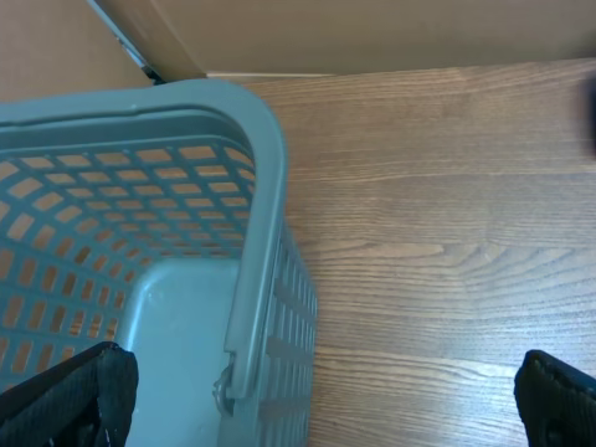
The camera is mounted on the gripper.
Is the spot at pixel (272, 416) less than 100 millimeters out from the lens? Return a boolean.
false
The spot at pixel (476, 298) vs the spot at pixel (268, 414): is the first one farther from the camera? Return a boolean.
true
Which of the spot at pixel (268, 76) and the spot at pixel (40, 327) is the camera farther from?
spot at pixel (268, 76)
What's the range from the camera to the spot at pixel (207, 167), in millimeters?
304
How far is the spot at pixel (296, 54) to the spot at pixel (40, 327), in millimeters?
487
How far from the camera would you say the spot at pixel (296, 54) is, in millimeters?
619
How long would a straight line from the spot at pixel (268, 414) to the spot at pixel (476, 298) be, in millimeters?
272
Now find how far the spot at pixel (272, 416) is from the spot at pixel (207, 167). (Unit: millimeters)
178
